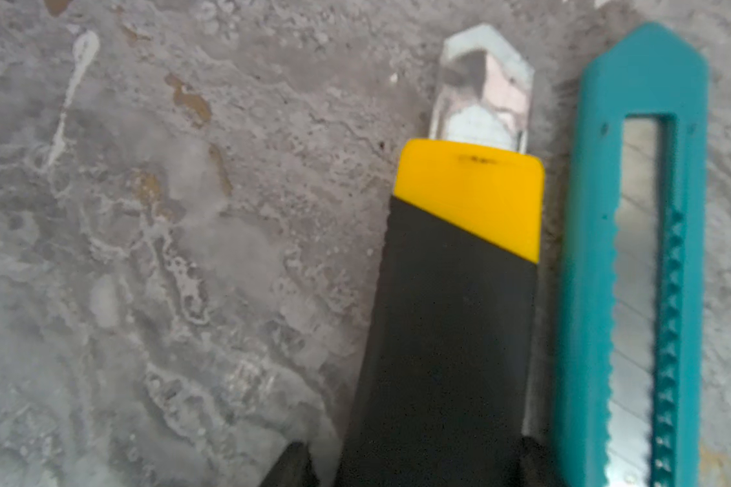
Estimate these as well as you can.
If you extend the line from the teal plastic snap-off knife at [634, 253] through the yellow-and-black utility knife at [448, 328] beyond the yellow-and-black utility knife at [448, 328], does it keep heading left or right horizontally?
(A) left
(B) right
A

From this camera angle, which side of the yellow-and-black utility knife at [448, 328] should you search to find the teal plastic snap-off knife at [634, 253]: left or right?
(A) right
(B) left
A

